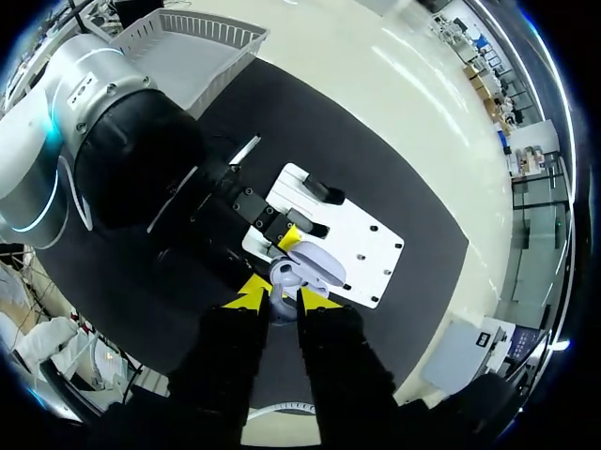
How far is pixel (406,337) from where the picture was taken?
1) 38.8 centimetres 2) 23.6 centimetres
1)

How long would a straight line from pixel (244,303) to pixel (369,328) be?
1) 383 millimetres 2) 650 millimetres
1)

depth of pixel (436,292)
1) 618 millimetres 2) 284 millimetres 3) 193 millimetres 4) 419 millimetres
4)

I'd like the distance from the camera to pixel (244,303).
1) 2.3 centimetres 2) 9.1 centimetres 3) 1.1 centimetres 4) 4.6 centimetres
2)

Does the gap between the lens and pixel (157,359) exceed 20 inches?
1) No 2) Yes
1)

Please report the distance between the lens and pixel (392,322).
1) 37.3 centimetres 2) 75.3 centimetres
1)

